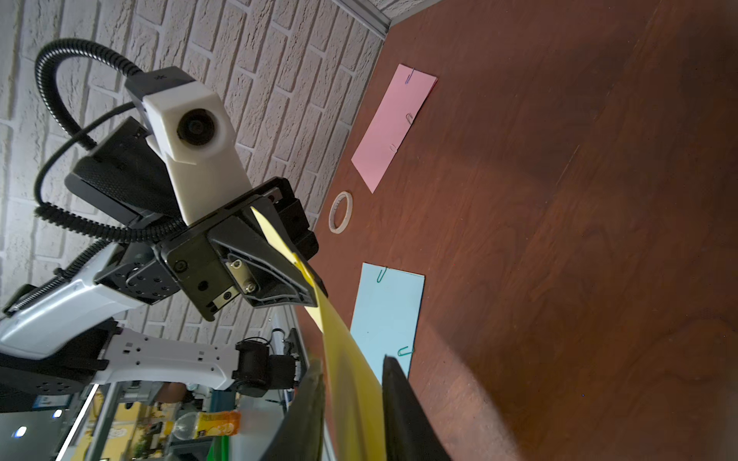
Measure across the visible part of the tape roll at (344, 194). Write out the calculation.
Physical size ≈ 9.4 cm
Edges: (334, 233), (347, 191)
Apparent size = sqrt((347 - 334)^2 + (233 - 191)^2) = 44 px
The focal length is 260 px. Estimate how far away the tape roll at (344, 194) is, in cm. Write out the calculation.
Distance = focal length * physical size / apparent size = 260 * 9.4 / 44 = 55.5 cm
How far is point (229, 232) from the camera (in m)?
0.18
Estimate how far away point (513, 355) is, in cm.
22.6
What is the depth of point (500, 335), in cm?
24.0
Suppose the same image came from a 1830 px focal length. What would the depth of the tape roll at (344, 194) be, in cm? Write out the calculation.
Distance = focal length * physical size / apparent size = 1830 * 9.4 / 44 = 391.0 cm
